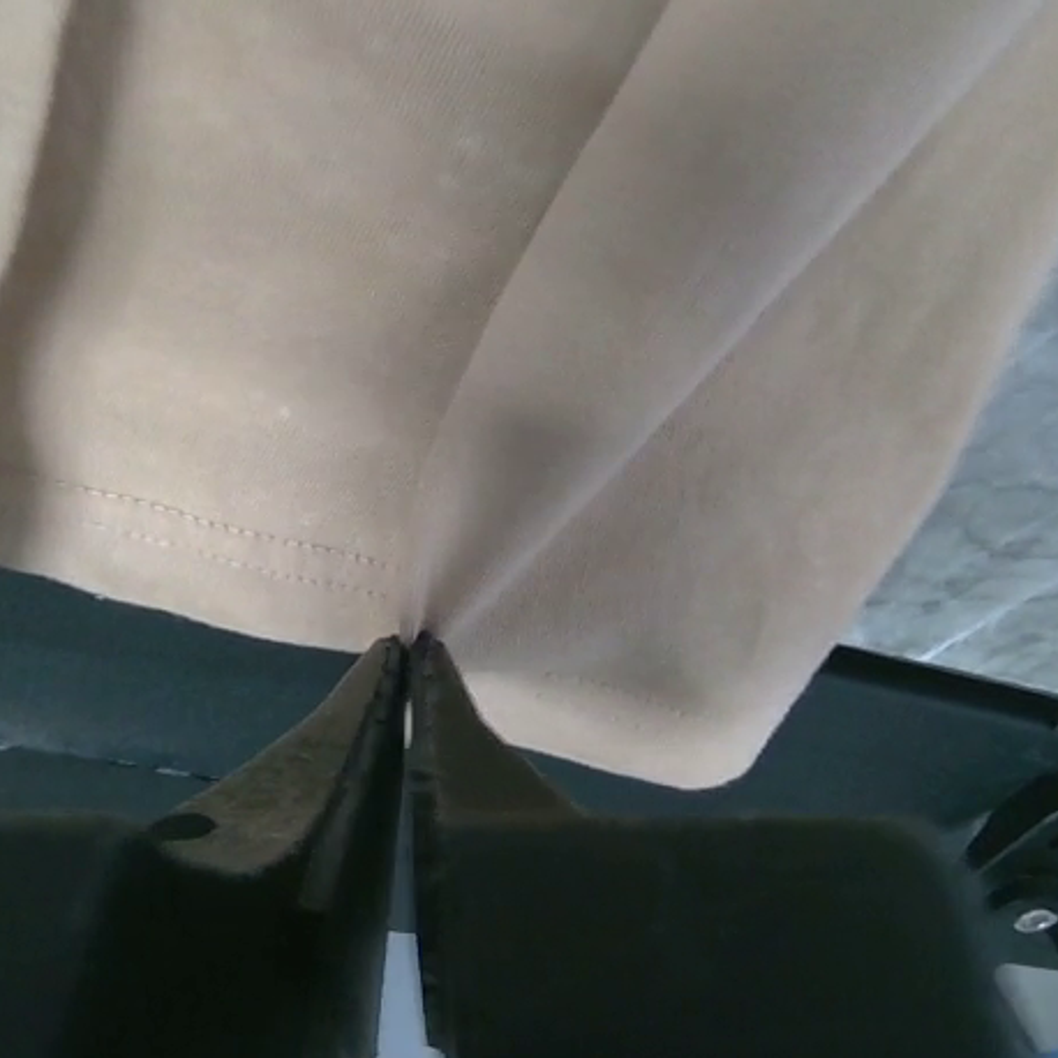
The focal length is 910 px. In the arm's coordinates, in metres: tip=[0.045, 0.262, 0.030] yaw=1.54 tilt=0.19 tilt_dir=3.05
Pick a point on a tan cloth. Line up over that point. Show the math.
Tan cloth: at (557, 333)
Spot straight below the gripper: (410, 616)
Gap right in the picture ≈ 0.022 m
Gap up in the picture ≈ 0.053 m
Picture right, in the arm's axes = (cos(yaw), sin(yaw)) = (cos(1.54), sin(1.54)) = (0.031, 1.000)
Picture up, in the arm's axes = (-sin(yaw), cos(yaw)) = (-1.000, 0.031)
Move = gap right × picture right + gap up × picture up = 0.022 × (0.031, 1.000) + 0.053 × (-1.000, 0.031) = (-0.052, 0.024) m
Goal = tip + move = (0.045, 0.262) + (-0.052, 0.024) = (-0.007, 0.286) m
Distance to move = √((-0.052)² + 0.024²) = 0.057 m
Already lined up (within 0.02 m)? 0.057 ≥ 0.02, so no
